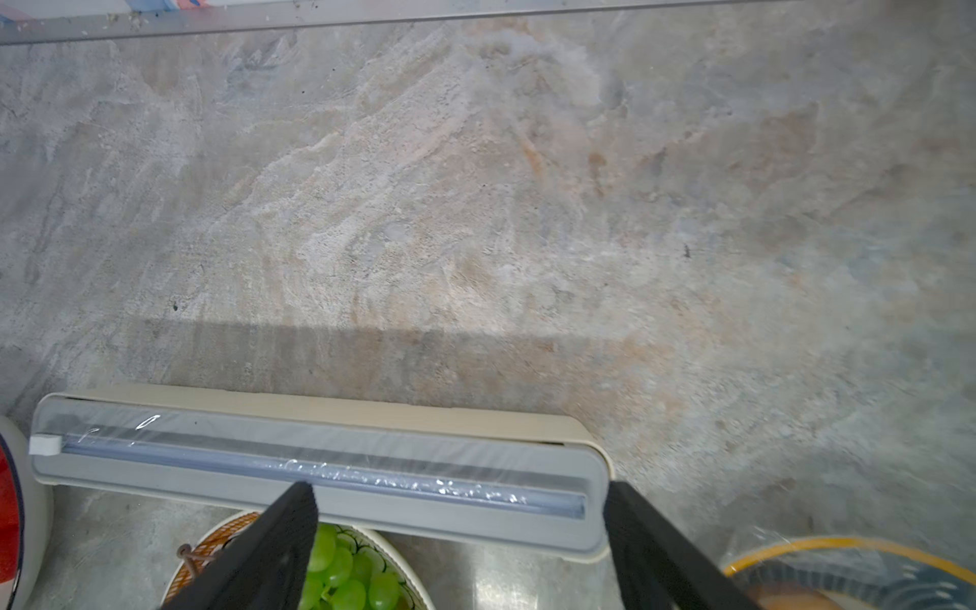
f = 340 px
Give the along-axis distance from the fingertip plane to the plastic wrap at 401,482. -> 5.9 cm.
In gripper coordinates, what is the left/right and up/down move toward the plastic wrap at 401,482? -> 3.6 cm left / 7.1 cm down.
